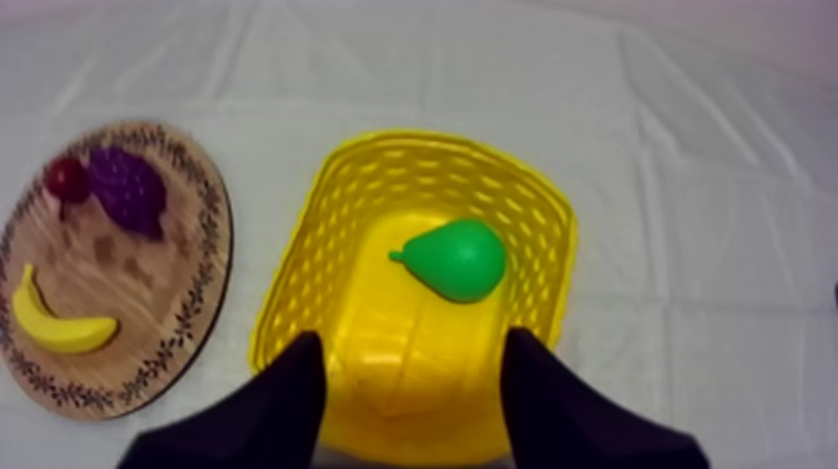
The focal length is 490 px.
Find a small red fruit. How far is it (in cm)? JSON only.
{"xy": [65, 181], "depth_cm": 37.4}
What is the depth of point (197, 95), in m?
0.454
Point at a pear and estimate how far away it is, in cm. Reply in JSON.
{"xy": [452, 256], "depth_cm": 35.7}
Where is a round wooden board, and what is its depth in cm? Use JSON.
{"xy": [120, 276], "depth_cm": 37.9}
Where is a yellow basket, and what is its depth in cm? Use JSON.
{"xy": [405, 180], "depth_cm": 37.5}
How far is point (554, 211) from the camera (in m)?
0.332
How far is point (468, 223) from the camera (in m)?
0.360
